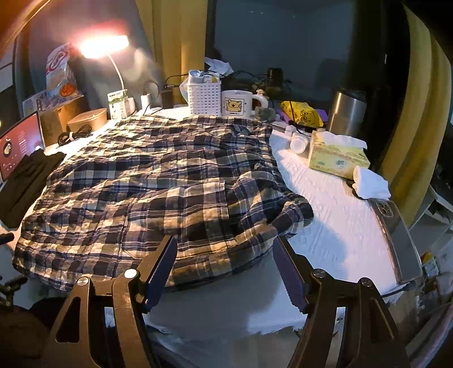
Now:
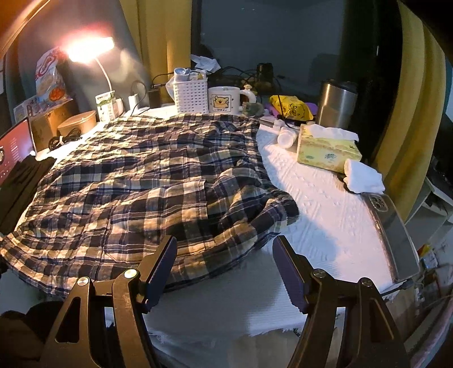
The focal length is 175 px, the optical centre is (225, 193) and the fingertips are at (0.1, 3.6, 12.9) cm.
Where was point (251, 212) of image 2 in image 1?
[270, 213]
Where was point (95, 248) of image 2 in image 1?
[112, 245]
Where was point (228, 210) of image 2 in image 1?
[249, 211]
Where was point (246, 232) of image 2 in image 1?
[268, 231]
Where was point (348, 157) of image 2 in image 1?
[357, 164]
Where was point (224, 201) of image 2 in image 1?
[244, 202]
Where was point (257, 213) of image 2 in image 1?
[276, 214]
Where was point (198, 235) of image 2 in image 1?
[219, 234]
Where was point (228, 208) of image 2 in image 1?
[248, 209]
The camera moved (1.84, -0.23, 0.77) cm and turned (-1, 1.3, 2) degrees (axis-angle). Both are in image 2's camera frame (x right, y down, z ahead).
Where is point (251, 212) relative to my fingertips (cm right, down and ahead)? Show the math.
Match in image 1: (270, 213)
Lens distortion: too large to triangulate
Depth ~ 17.8 cm
Right of the camera = (x - centre x) * depth / focal length = (251 - 225) * 17.8 / 175 = 2.6 cm
Down from the camera = (y - centre y) * depth / focal length = (212 - 193) * 17.8 / 175 = 1.9 cm
Offset = (right, down, depth) - fingertips = (2.6, 1.9, 17.8) - (0.1, 3.6, 12.9) = (2.5, -1.7, 4.9) cm
If I closed now, would that point be between the fingertips? no
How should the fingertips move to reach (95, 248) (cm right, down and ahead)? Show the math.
Match in image 1: (112, 245)
Lens distortion: too large to triangulate
Depth ~ 14.8 cm
Right of the camera ~ -14.5 cm
Down from the camera ~ 6.1 cm
Offset = (right, down, depth) - fingertips = (-14.5, 6.1, 14.8) - (0.1, 3.6, 12.9) = (-14.6, 2.5, 1.9) cm
If I closed now, would that point be between the fingertips? no
